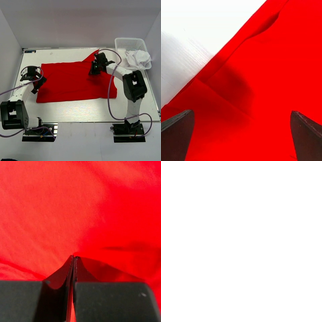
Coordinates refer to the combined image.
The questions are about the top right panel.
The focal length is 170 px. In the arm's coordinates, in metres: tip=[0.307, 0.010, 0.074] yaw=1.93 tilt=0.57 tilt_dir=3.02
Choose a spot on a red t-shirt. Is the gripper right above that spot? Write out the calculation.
Red t-shirt: at (321, 67)
Going straight down, the gripper lands at: (228, 90)
Error right in the picture: about 0.124 m
Error up in the picture: about 0.022 m
Picture right, in the arm's axes = (cos(yaw), sin(yaw)) = (cos(1.93), sin(1.93)) = (-0.352, 0.936)
Picture up, in the arm's axes = (-sin(yaw), cos(yaw)) = (-0.936, -0.352)
Move = error right * picture right + error up * picture up = 0.124 * (-0.352, 0.936) + 0.022 * (-0.936, -0.352) = (-0.064, 0.108) m
Target = tip + move = (0.307, 0.010) + (-0.064, 0.108) = (0.243, 0.118) m
Distance to move = sqrt((-0.064)^2 + 0.108^2) = 0.126 m
Lined up (within 0.02 m)? 0.126 >= 0.02, so no
